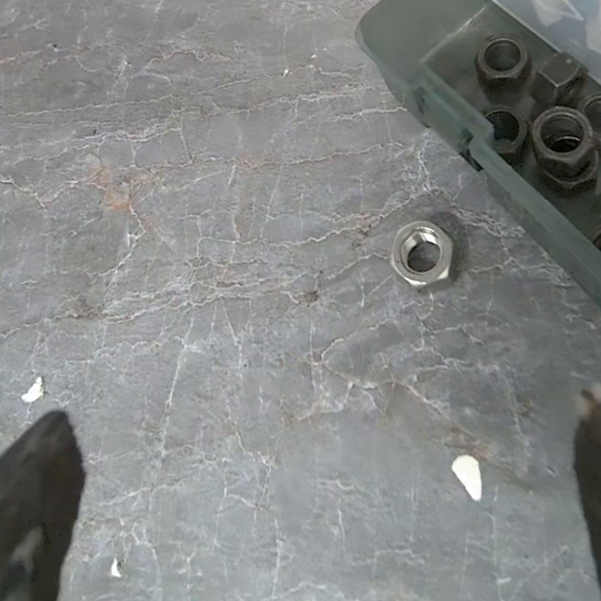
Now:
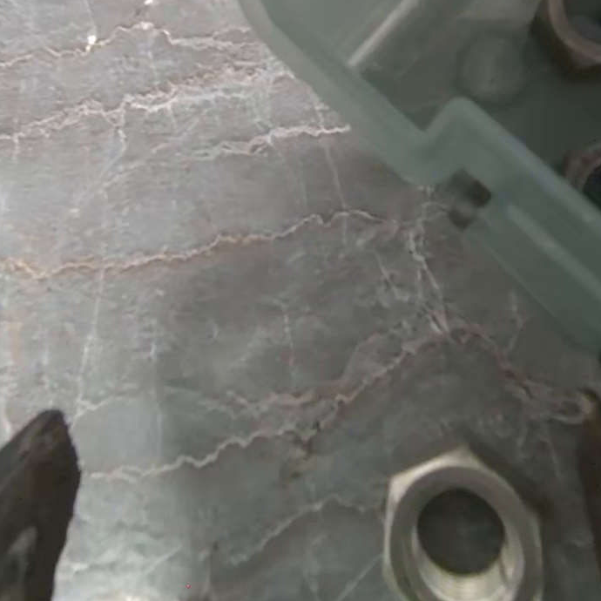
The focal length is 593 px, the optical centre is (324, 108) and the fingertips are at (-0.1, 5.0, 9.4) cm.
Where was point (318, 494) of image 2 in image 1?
[367, 252]
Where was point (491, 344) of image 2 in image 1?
[448, 195]
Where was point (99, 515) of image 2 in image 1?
[272, 260]
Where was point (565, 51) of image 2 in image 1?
[484, 74]
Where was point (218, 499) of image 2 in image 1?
[324, 254]
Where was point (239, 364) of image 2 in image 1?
[338, 202]
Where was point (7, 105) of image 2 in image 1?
[245, 97]
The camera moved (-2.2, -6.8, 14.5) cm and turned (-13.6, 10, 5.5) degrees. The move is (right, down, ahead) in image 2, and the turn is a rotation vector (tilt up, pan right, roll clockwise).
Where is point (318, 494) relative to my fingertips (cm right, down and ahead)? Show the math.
Same point in image 1: (367, 252)
Lens distortion: small
Without the rotation = (367, 252) rotated by (13.6, -10, -5.5) degrees = (270, 109)
Shift in y = 109 - 494 = -385 px
Pixels from centre = 109 - 108 = 1 px
Depth = (focal length * move down - pixels from centre * move ahead) / shift = (593 * (-6.8) - 1 * 14.5) / (-385) = (-4032.4 - 14.5) / (-385) = -4046.9 / (-385) = 10.5 cm
Right of the camera ~ -0.1 cm
Down from the camera ~ 6.4 cm
From the fingertips = (right, down, depth) - fingertips = (-0.1, 6.4, 10.5) - (-0.1, 5.0, 9.4) = (0.0, 1.4, 1.1) cm
Between the fingers? maybe
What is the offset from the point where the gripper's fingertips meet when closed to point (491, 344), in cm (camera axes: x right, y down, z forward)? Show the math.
Same point in image 1: (448, 195)
Lens distortion: small
Without the rotation = (448, 195) rotated by (13.6, -10, -5.5) degrees = (343, 46)
Shift in y = 46 - 344 = -298 px
Pixels from centre = 46 - 108 = -62 px
Depth = (focal length * move down - pixels from centre * move ahead) / shift = (593 * (-6.8) - (-62) * 14.5) / (-298) = (-4032.4 - (-899)) / (-298) = -3133.4 / (-298) = 10.5 cm
Right of the camera ~ 3.0 cm
Down from the camera ~ 3.9 cm
From the fingertips = (right, down, depth) - fingertips = (3.0, 3.9, 10.5) - (-0.1, 5.0, 9.4) = (3.1, -1.1, 1.1) cm
Between the fingers? maybe
